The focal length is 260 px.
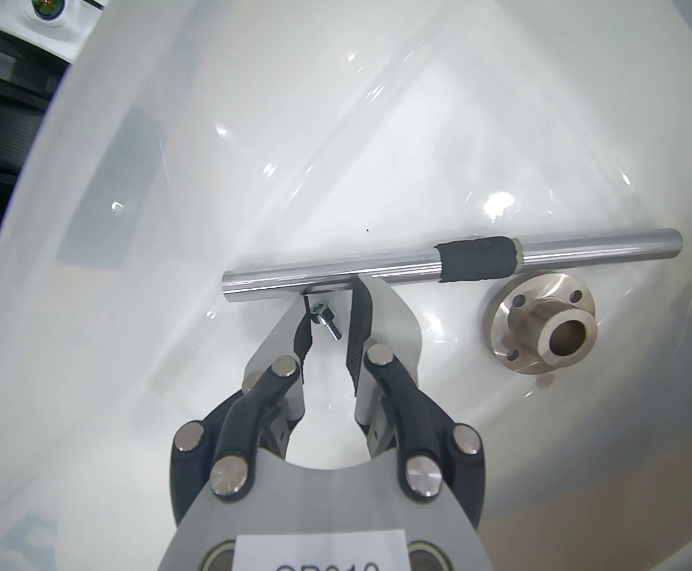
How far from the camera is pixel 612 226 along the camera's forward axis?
0.131m

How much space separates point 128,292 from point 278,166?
11.2 cm

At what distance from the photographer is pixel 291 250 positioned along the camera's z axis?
14.0 centimetres

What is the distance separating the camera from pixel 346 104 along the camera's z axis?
0.119m

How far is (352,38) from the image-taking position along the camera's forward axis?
0.363ft

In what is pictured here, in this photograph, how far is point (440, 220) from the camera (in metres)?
0.133

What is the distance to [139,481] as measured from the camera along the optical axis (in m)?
0.191

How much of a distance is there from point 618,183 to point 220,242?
0.216 metres

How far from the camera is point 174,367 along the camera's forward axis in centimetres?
16.1

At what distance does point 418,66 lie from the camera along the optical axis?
0.113 metres

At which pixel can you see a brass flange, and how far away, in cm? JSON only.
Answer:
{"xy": [546, 324], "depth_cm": 11.7}

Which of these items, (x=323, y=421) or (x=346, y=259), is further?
(x=323, y=421)

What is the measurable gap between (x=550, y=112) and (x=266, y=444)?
0.181 metres

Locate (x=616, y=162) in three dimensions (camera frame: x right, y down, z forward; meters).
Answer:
(0.145, -0.063, 0.124)

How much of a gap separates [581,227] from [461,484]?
0.477ft

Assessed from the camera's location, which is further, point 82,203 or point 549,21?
point 82,203

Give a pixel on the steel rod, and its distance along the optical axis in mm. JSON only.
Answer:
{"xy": [450, 265], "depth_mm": 125}

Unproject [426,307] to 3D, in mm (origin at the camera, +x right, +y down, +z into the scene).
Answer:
(48, 15, 146)

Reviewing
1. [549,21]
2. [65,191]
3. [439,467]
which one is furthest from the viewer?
[65,191]
